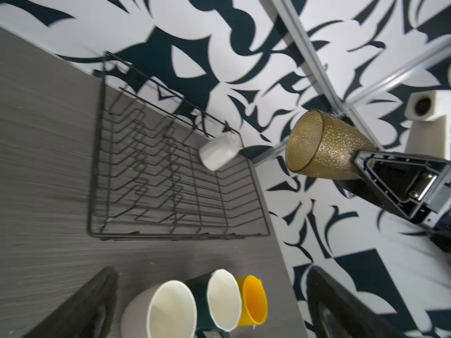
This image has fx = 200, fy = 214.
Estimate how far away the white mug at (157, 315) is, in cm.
30.1
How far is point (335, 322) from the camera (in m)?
0.066
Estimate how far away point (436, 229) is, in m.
0.243
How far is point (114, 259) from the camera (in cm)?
33.6
